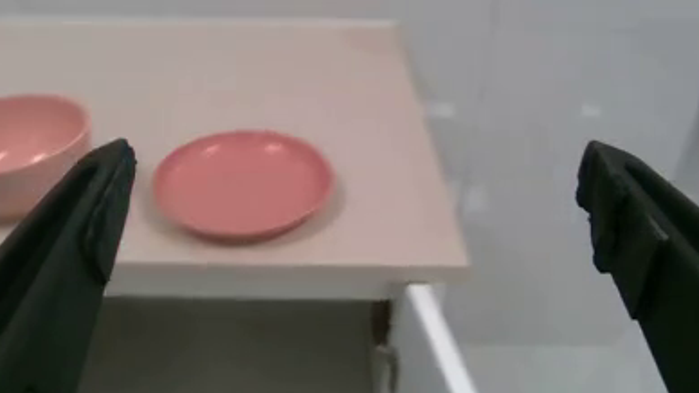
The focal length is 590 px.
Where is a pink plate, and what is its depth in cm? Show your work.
Pixel: (244, 182)
Edges: (154, 184), (332, 184)
Size in pixels = 332 - 154 = 178 px
Real size ~ 16.7 cm
Distance = focal length * real size / size in pixels = 590 * 16.7 / 178 = 55.4 cm
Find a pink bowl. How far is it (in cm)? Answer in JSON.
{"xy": [0, 148], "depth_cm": 57.9}
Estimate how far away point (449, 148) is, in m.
1.125
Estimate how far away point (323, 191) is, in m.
0.538
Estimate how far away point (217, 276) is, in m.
0.486
